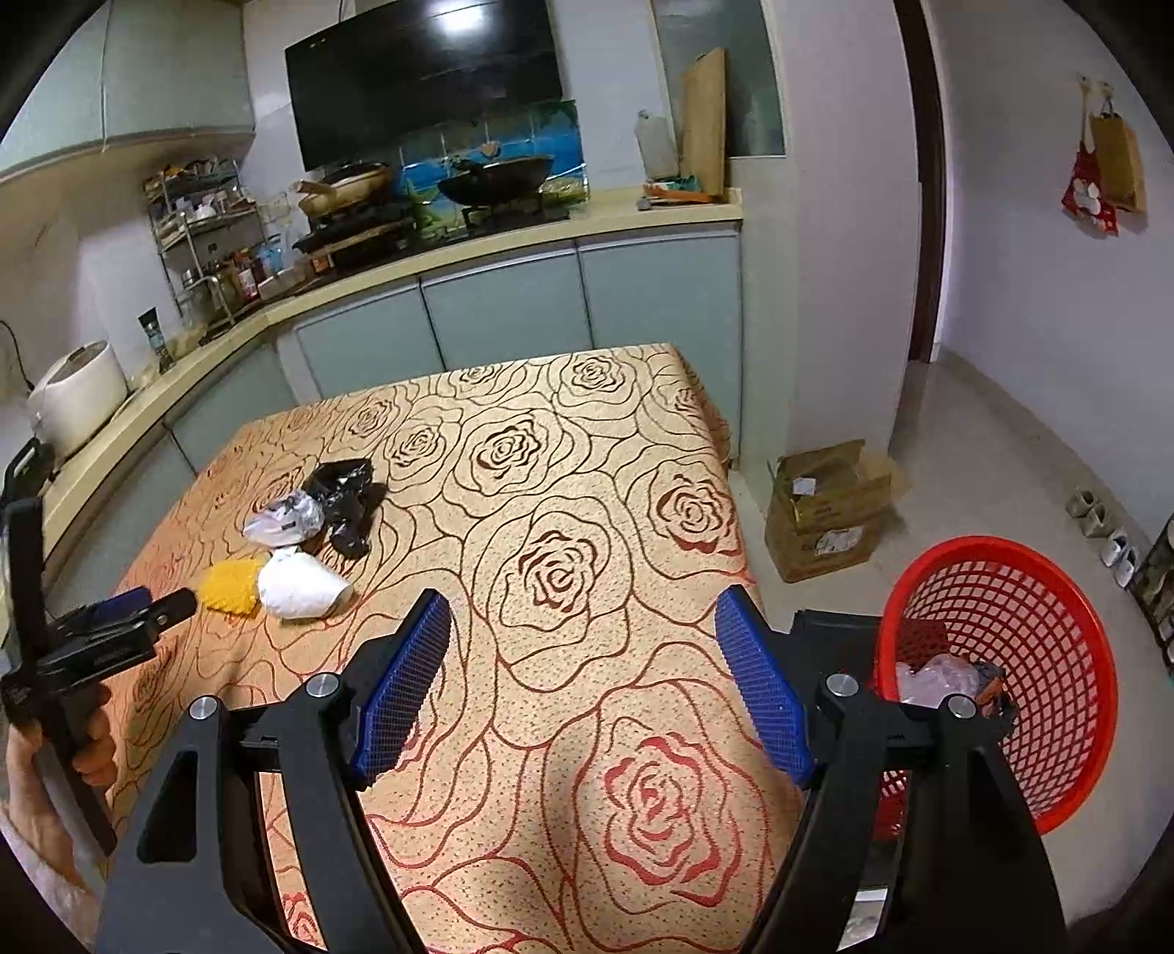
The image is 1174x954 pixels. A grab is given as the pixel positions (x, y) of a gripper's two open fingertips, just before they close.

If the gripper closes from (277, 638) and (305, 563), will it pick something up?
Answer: Yes

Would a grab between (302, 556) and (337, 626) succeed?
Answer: No

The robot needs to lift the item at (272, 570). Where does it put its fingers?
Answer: [[291, 637], [328, 561]]

